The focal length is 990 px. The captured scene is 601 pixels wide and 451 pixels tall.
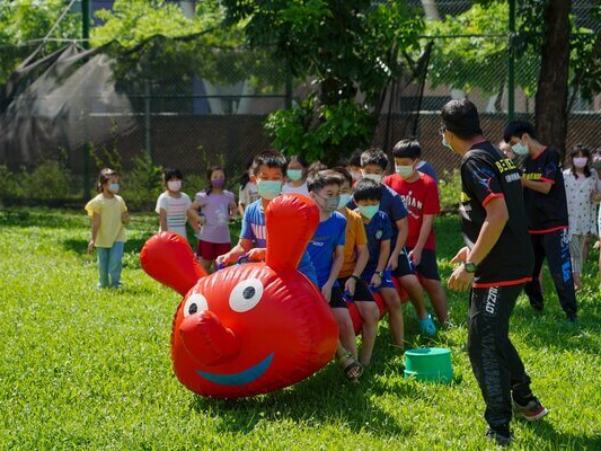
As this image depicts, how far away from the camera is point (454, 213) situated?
1643 centimetres

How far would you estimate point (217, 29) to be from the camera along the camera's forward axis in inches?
641

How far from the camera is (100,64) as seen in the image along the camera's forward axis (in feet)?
52.0

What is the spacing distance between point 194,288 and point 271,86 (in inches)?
402

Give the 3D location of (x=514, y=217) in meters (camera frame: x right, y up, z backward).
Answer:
(1.15, 0.05, -5.29)

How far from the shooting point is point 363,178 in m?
7.75

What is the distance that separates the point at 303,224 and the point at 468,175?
1.16 metres

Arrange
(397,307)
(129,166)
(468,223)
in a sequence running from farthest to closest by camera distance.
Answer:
(129,166), (397,307), (468,223)

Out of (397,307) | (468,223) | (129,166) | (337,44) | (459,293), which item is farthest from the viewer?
(129,166)

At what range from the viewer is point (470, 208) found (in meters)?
5.38

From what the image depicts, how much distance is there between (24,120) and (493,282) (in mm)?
11962

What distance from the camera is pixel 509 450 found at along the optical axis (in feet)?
17.0

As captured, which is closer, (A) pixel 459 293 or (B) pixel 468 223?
(B) pixel 468 223

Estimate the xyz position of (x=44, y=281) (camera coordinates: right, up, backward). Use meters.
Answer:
(-2.83, -0.62, -10.86)

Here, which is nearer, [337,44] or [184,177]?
[337,44]

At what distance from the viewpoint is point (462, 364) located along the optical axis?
720cm

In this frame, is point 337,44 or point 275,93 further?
point 275,93

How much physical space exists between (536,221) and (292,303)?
3509 millimetres

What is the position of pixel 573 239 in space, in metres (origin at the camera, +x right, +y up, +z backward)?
(2.84, -0.15, -10.30)

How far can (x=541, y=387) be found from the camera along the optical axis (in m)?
6.50

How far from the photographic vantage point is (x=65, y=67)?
15.8 meters

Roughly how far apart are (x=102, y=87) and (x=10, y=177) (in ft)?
7.02

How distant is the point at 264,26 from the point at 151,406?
8.19m
